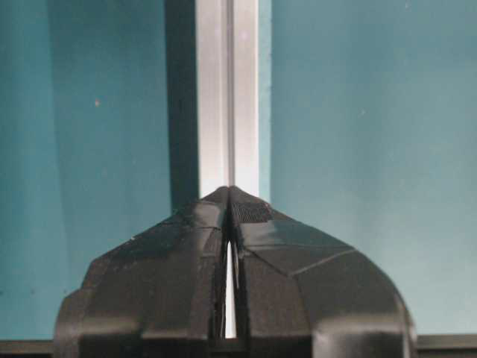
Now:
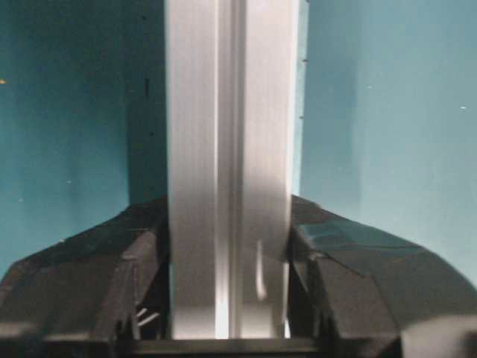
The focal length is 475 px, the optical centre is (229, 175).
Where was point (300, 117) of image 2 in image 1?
[271, 119]
